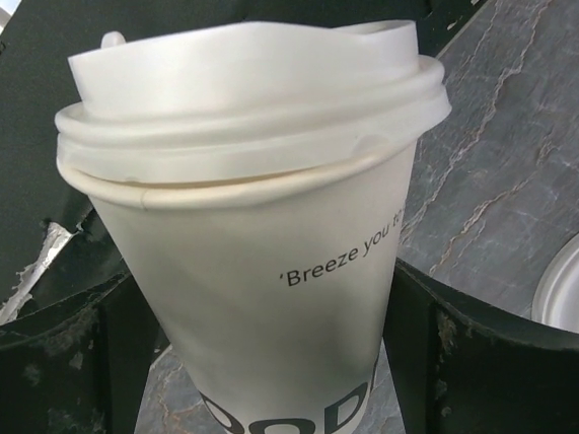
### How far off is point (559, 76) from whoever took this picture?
Around 0.159 m.

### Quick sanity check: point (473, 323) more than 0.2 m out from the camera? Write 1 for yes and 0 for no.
0

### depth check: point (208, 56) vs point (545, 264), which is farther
Farther: point (545, 264)

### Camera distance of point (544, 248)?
Roughly 0.189 m from the viewpoint.

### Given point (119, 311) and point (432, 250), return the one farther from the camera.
point (432, 250)

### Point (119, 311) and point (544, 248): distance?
~0.186 m

